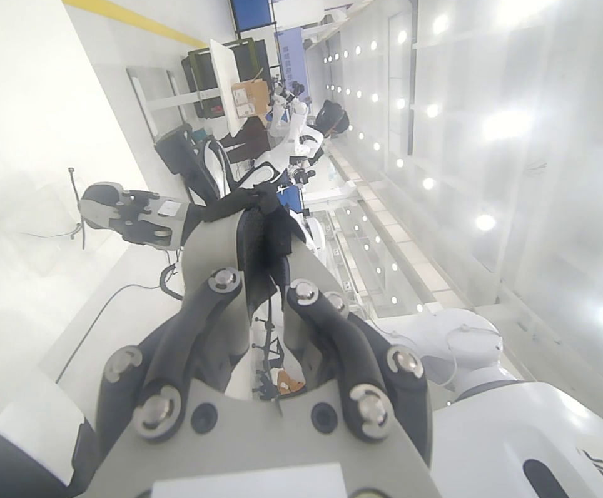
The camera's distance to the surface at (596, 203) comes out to 3.47 m.
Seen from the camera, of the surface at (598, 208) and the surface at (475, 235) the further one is the surface at (475, 235).
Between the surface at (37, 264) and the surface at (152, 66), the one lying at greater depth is the surface at (152, 66).
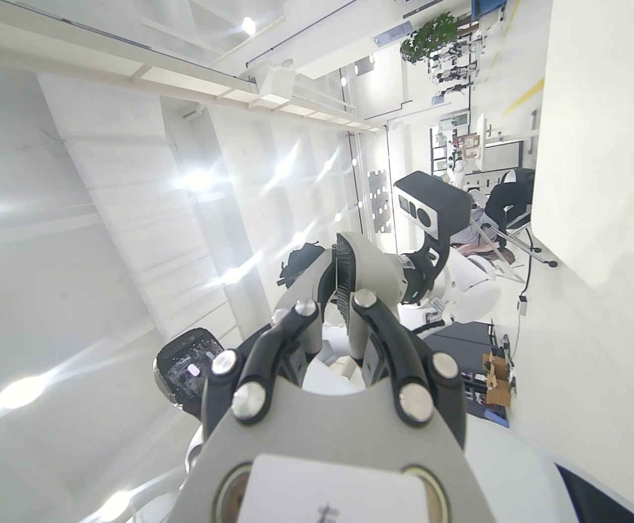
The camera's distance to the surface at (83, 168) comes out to 3.44 m.
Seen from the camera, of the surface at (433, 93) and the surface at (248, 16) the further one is the surface at (433, 93).
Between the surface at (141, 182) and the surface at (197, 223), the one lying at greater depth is the surface at (197, 223).
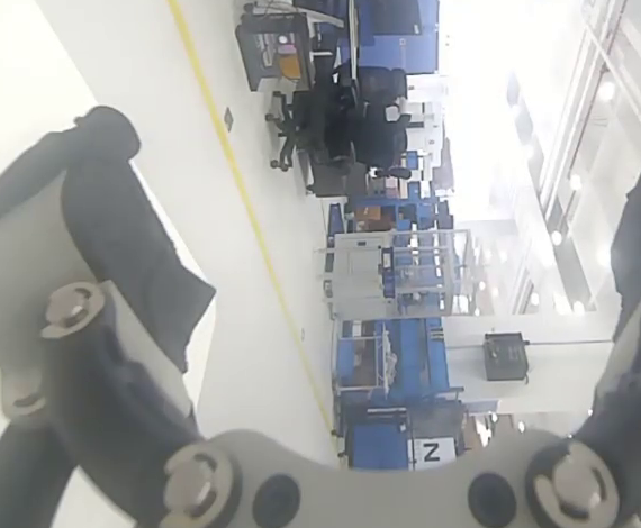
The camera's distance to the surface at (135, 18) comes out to 1.98 m.
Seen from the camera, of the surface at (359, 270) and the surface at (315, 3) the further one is the surface at (359, 270).
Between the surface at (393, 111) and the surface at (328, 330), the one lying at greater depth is the surface at (328, 330).
